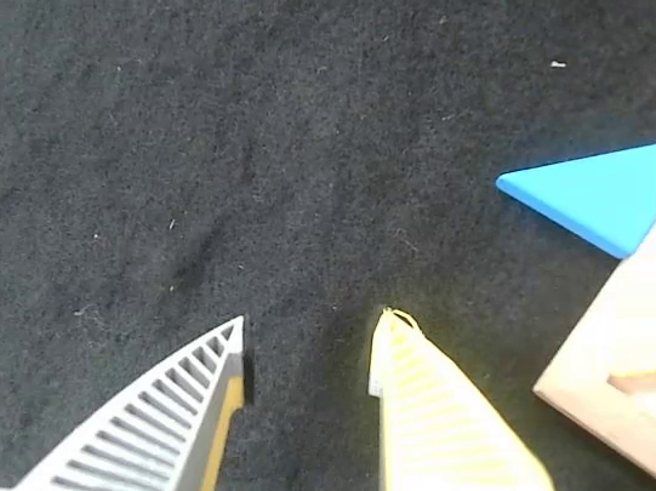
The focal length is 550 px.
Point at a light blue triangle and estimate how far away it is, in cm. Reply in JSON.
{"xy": [614, 194], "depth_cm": 12.4}
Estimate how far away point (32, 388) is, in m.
0.16
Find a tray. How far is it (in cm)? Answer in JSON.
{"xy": [614, 364], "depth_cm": 12.0}
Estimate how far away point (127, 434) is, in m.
0.09
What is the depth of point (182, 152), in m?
0.16
